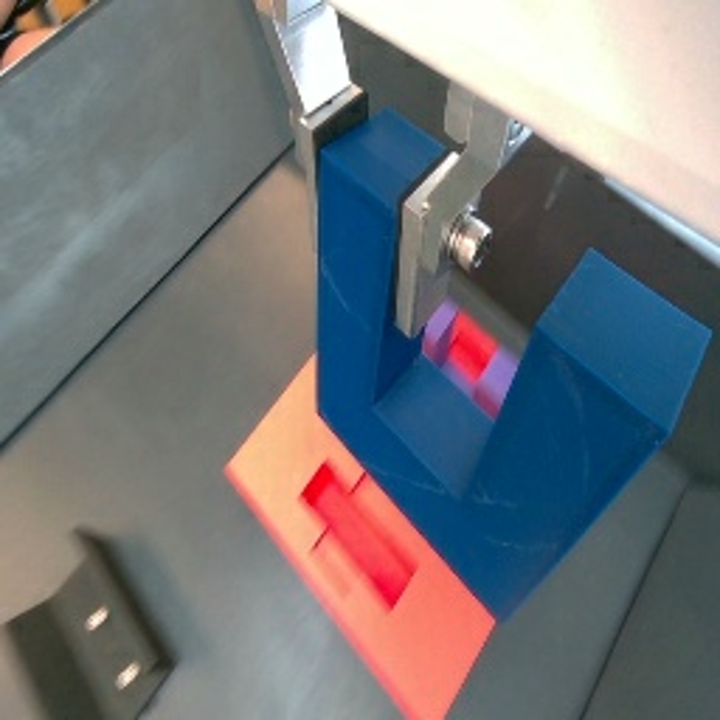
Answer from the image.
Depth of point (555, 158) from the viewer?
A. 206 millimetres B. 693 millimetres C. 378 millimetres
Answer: C.
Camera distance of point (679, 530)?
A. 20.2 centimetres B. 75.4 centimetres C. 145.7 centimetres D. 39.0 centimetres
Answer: D.
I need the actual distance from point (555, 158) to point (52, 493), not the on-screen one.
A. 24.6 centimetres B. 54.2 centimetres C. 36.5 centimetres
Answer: B.
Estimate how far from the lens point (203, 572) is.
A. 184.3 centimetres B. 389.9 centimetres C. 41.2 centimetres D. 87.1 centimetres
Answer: C.
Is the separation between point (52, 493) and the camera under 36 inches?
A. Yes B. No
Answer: A.
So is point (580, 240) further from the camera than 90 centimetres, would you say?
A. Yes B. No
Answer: B.
